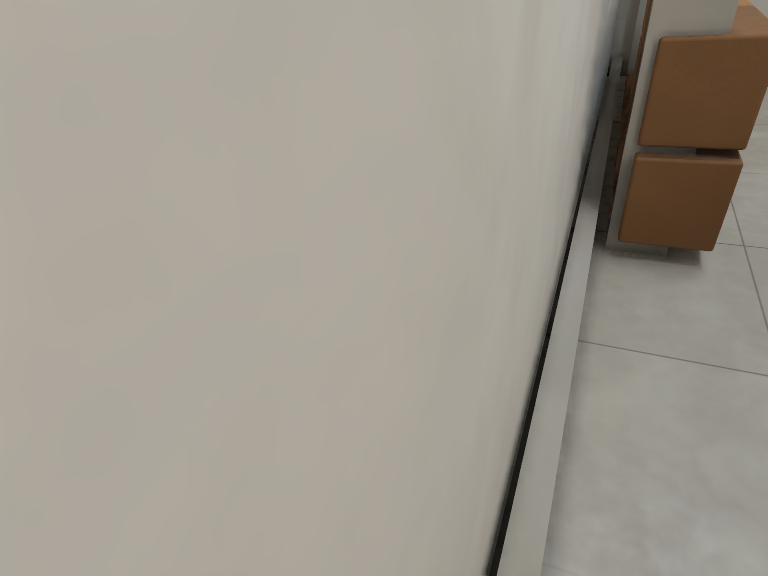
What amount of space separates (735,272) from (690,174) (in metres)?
0.354

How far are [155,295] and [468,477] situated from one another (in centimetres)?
41.9

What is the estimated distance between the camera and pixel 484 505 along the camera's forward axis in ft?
1.969

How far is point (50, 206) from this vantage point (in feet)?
0.215

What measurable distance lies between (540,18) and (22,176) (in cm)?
45.0

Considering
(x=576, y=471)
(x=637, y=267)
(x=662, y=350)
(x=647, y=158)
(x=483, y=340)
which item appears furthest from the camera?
(x=637, y=267)

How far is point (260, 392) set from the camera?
4.65 inches

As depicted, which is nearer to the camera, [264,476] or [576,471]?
[264,476]

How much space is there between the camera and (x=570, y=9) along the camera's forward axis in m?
0.609

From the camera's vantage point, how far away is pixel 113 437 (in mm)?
81

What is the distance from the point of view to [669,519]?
0.872 metres

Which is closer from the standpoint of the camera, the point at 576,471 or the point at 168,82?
the point at 168,82

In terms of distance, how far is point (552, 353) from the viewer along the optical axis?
1.073 metres

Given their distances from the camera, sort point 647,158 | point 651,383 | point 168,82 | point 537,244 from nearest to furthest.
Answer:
point 168,82
point 537,244
point 651,383
point 647,158

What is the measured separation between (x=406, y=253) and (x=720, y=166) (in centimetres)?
143.4

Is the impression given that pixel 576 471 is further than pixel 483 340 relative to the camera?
Yes

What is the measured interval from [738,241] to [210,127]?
188.5cm

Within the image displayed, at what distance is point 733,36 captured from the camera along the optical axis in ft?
3.728

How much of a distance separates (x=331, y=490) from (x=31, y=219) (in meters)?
0.133

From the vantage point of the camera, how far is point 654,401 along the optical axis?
1.083 m

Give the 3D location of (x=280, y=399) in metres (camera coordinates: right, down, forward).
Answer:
(-0.028, 0.030, 0.127)

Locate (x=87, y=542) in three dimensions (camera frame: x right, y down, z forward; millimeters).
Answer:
(-50, 43, 79)

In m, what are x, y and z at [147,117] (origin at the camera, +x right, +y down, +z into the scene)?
(-0.039, -0.028, 0.077)
